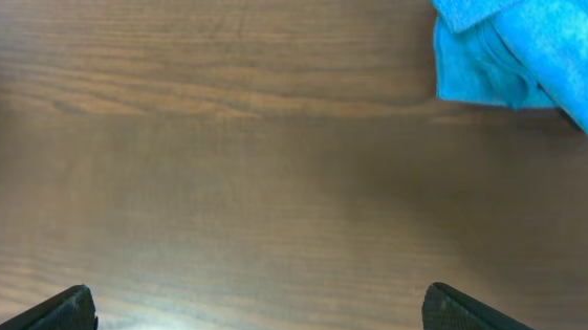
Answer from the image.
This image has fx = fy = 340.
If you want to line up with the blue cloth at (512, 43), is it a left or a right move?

right

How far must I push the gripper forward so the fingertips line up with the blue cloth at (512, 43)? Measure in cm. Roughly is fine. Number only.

21

